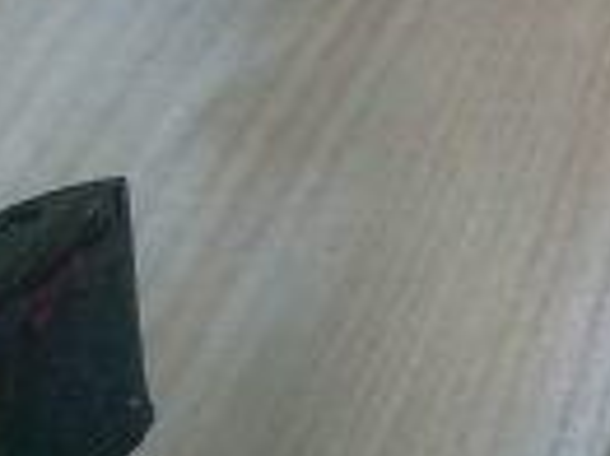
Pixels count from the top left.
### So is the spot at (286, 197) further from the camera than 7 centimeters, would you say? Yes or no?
yes

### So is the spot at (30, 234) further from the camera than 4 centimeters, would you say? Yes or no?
yes

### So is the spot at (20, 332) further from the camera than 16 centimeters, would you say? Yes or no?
no

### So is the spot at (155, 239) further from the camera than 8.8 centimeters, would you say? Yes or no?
yes

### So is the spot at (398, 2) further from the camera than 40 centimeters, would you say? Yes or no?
no

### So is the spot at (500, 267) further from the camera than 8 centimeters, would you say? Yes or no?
yes

